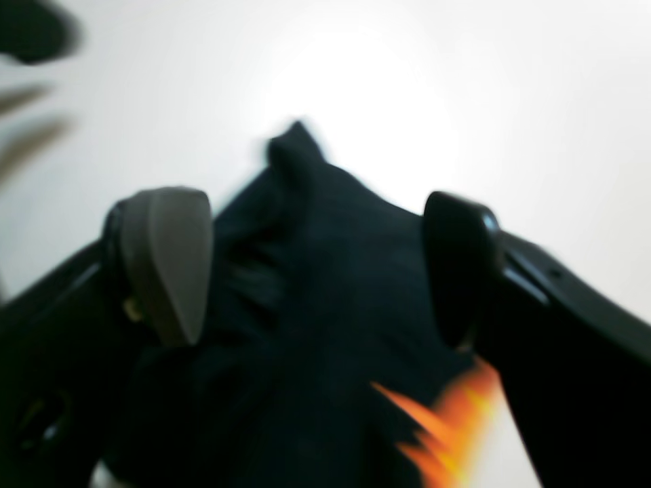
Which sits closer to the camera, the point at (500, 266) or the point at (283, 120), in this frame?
The point at (500, 266) is the nearer one.
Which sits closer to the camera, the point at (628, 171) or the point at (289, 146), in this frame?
The point at (289, 146) is the nearer one.
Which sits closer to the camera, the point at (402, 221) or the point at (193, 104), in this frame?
The point at (402, 221) is the nearer one.
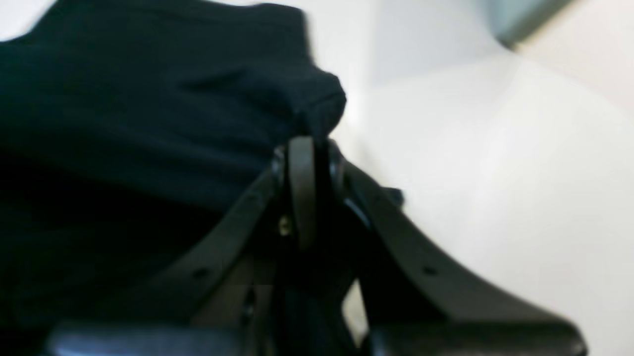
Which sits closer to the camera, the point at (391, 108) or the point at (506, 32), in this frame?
The point at (391, 108) is the nearer one.
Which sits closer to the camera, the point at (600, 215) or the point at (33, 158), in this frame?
The point at (33, 158) is the nearer one.
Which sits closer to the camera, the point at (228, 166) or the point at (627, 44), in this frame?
The point at (228, 166) is the nearer one.
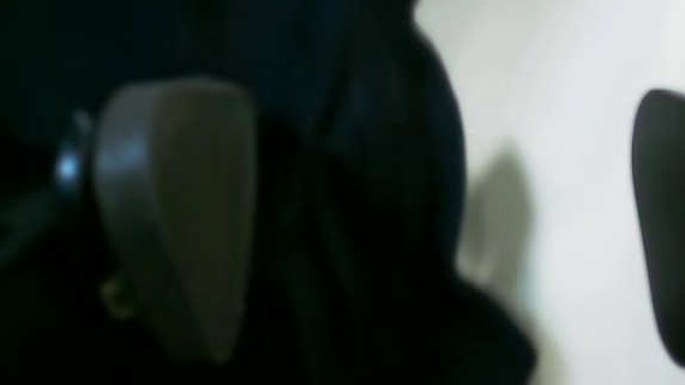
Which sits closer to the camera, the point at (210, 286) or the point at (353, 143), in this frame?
The point at (210, 286) is the nearer one.
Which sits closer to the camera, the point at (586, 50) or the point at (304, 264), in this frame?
The point at (304, 264) is the nearer one.
